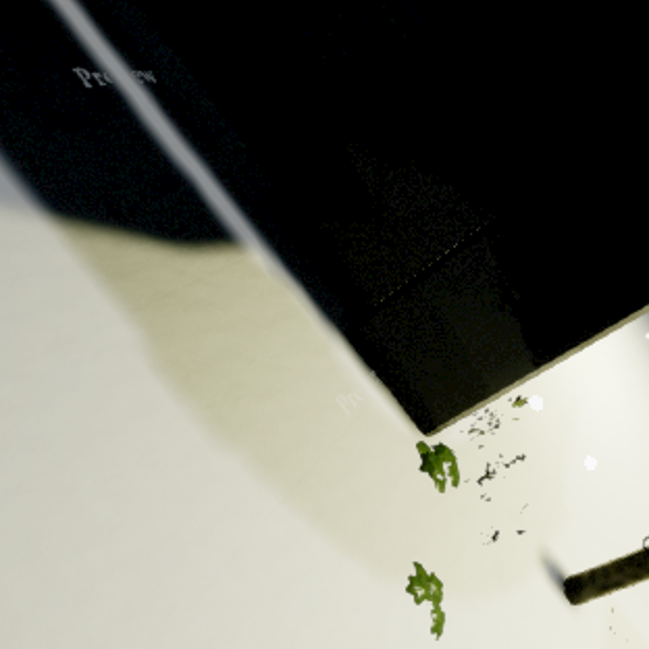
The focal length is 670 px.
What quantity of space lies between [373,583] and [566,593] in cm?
200

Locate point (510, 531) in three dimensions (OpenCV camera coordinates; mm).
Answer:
(1407, 1548, 4822)

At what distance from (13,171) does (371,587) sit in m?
2.85

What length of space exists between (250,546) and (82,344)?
125 cm

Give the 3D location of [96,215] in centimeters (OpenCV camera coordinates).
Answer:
(-118, -59, 386)

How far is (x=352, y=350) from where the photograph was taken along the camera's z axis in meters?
4.70

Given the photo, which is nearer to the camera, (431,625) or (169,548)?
(169,548)

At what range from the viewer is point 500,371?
4247 mm

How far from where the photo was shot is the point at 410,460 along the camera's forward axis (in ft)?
14.8

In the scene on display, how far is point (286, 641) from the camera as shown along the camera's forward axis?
3234 millimetres

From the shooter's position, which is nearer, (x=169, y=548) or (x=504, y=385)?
(x=169, y=548)

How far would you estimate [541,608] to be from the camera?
15.0 ft

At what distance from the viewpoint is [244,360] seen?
3.98m

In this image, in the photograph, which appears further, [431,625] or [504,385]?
[504,385]

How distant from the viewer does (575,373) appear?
7560 mm

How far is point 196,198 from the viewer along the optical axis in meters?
4.44

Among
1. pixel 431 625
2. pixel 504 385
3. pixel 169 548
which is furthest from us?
pixel 504 385

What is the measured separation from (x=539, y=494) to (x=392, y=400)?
172 cm

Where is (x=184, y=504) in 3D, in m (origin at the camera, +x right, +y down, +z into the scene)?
(-0.61, 0.84, 3.28)

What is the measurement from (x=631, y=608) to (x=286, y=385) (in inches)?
148

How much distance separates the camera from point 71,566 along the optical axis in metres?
2.84

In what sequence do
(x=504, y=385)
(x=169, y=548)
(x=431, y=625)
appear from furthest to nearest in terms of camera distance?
(x=504, y=385)
(x=431, y=625)
(x=169, y=548)

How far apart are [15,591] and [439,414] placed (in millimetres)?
2724
